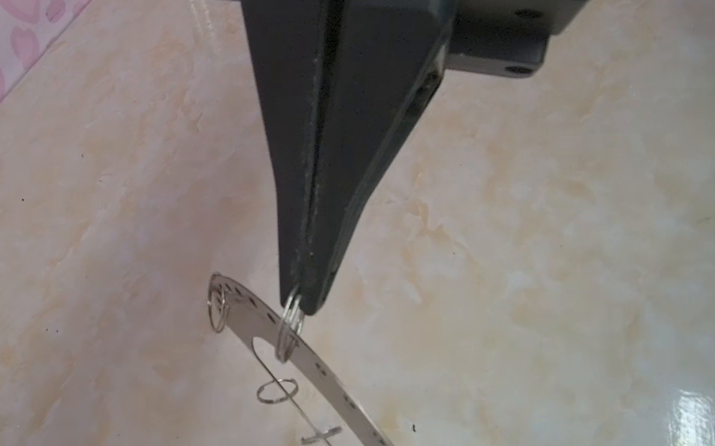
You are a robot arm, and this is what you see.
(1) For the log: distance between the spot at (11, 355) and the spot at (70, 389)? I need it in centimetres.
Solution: 6.6cm
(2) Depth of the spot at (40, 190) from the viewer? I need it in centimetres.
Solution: 43.7cm
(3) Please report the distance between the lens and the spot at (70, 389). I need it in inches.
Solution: 12.6in
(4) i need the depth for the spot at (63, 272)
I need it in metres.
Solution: 0.380m
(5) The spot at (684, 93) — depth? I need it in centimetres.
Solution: 43.2cm
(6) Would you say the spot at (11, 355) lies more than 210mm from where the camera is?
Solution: Yes
